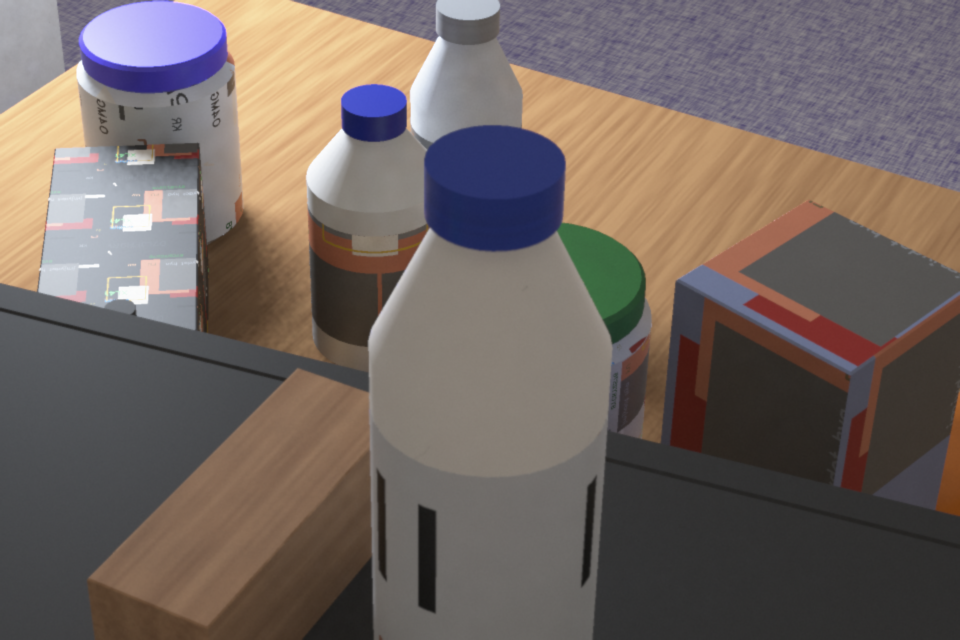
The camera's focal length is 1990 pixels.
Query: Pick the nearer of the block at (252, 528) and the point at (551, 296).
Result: The point at (551, 296).
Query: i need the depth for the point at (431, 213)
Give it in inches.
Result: Around 16.5 inches.
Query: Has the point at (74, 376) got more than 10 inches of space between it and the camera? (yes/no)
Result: Yes.
